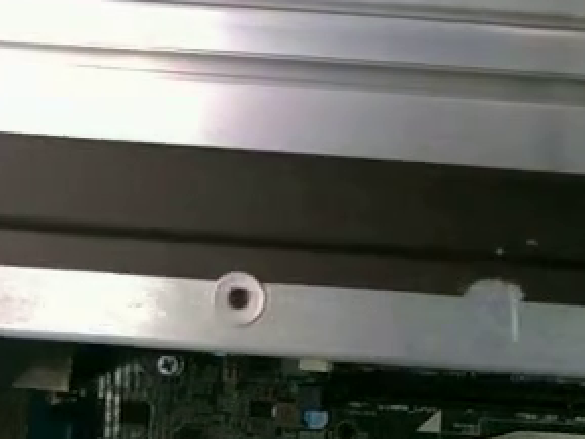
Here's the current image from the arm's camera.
### Would you say the spot at (486, 243) lies more than 6 inches from where the camera is?
nope

### Would you say the spot at (65, 233) lies more than 2.2 inches from where the camera is?
yep

### Would you say the spot at (5, 405) lies more than 17 inches from where the camera is?
nope

### Would you say the spot at (7, 425) lies more than 4 inches from where the camera is?
yep

### Would you say the spot at (420, 389) lies more than 5 inches from where the camera is?
yep

### Would you say the spot at (490, 201) lies more than 1 inch from where the camera is?
yep

